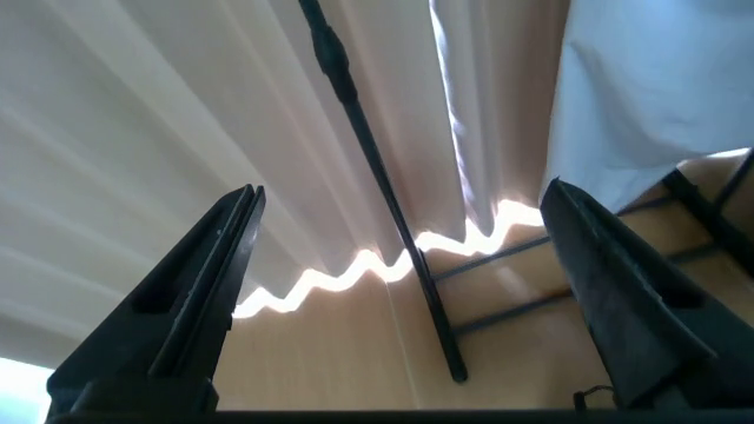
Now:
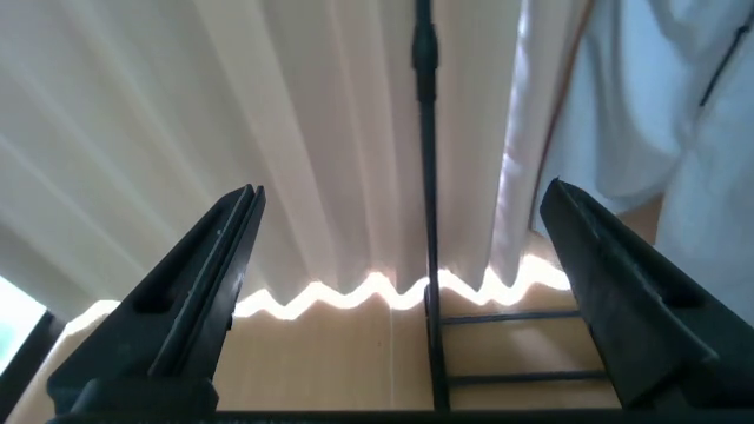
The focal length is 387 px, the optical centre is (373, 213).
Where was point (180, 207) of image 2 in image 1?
[155, 242]
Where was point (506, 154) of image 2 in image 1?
[451, 115]
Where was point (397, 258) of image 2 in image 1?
[376, 236]
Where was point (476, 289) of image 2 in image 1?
[462, 241]
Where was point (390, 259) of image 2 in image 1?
[370, 238]
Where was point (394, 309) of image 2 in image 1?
[387, 280]
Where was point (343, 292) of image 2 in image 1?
[335, 275]
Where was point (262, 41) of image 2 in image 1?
[175, 73]
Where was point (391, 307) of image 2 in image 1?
[385, 280]
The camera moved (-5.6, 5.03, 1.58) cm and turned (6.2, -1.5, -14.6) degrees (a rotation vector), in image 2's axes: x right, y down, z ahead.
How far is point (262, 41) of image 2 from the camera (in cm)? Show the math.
Same point in image 1: (175, 73)
Lens distortion: small
With the camera's turn undone = (175, 73) rotated by (-6.2, 1.5, 14.6) degrees = (229, 78)
Shift in y = 78 - 41 = 37 px
Pixels from centre = 78 - 213 = -135 px
Depth = (focal length * move down - pixels from centre * move ahead) / shift = (387 * 5.03 - (-135) * 1.58) / 37 = (1946.61 - (-213.3)) / 37 = 2159.91 / 37 = 58.4 cm
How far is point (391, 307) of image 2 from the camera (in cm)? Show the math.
Same point in image 1: (385, 280)
Lens distortion: small
With the camera's turn undone = (385, 280) rotated by (-6.2, 1.5, 14.6) degrees = (372, 326)
Shift in x = 372 - 391 = -19 px
Pixels from centre = 372 - 373 = -1 px
Depth = (focal length * move right - pixels from centre * move ahead) / shift = (387 * (-5.6) - (-1) * 1.58) / (-19) = (-2167.2 - (-1.58)) / (-19) = -2165.62 / (-19) = 114.0 cm
